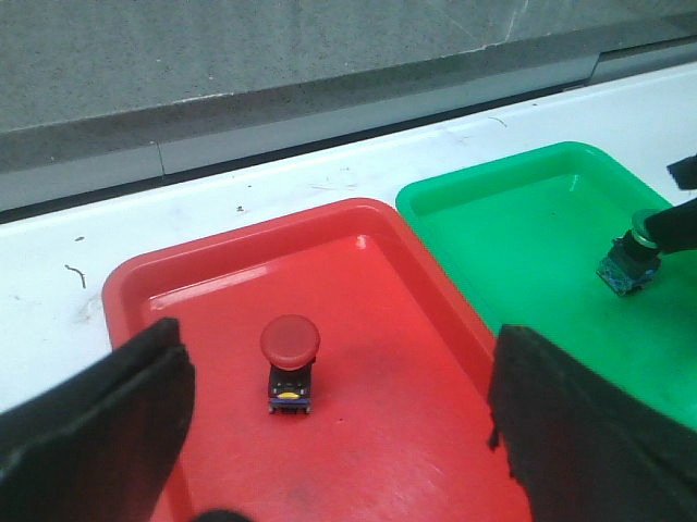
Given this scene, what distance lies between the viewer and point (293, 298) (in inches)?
18.04

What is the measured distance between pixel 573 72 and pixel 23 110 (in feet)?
2.138

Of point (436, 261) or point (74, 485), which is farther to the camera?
point (436, 261)

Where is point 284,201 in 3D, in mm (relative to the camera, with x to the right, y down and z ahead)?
(-67, -36, 549)

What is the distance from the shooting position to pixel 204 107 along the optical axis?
0.506m

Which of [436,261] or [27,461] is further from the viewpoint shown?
[436,261]

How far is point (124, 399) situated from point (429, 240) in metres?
0.415

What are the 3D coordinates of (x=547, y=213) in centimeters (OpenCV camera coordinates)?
(20.6, -2.4, 55.7)

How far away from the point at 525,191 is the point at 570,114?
19.0cm

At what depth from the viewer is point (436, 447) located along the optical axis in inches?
14.77

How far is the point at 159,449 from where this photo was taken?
0.307ft

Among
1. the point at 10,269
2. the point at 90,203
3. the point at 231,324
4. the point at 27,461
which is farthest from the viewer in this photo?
the point at 90,203

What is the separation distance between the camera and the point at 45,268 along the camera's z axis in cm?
46.8

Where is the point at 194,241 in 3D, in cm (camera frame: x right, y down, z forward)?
(-13.3, 0.4, 45.8)

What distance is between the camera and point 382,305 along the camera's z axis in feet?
1.506

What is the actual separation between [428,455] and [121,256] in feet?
1.028

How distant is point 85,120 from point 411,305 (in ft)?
1.062

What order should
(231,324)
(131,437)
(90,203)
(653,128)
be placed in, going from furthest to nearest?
(653,128)
(90,203)
(231,324)
(131,437)

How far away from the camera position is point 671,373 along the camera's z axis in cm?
43.1

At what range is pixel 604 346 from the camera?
1.459 ft

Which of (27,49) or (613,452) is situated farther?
(27,49)

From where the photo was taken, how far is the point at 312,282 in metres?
0.473

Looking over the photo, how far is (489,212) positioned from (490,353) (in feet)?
0.642
